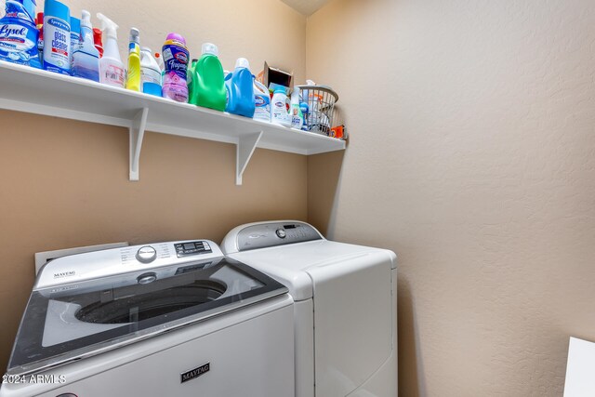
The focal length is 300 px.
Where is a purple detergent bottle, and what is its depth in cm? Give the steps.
Location: (175, 68)
Edges: (175, 33), (177, 100)
Span in the image = √((177 - 175)² + (100 - 33)²) = 67 px
Physical span ≈ 26.2 cm
Distance from the camera = focal length × physical span / span in the image = 300 × 26.2 / 67 = 117.3 cm
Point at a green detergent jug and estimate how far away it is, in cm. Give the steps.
Location: (207, 80)
Edges: (206, 43), (208, 107)
Span in the image = √((208 - 206)² + (107 - 43)²) = 64 px
Physical span ≈ 26.0 cm
Distance from the camera = focal length × physical span / span in the image = 300 × 26.0 / 64 = 121.9 cm
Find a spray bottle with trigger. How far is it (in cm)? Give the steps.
Location: (111, 55)
Edges: (104, 15), (113, 86)
Span in the image = √((113 - 104)² + (86 - 15)²) = 72 px
Physical span ≈ 25.4 cm
Distance from the camera = focal length × physical span / span in the image = 300 × 25.4 / 72 = 105.8 cm
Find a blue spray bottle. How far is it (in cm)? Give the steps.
Location: (85, 52)
Edges: (85, 10), (86, 78)
Span in the image = √((86 - 85)² + (78 - 10)²) = 68 px
Physical span ≈ 23.2 cm
Distance from the camera = focal length × physical span / span in the image = 300 × 23.2 / 68 = 102.4 cm
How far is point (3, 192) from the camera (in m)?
1.102
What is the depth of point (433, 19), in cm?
142.4
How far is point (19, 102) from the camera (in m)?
1.120
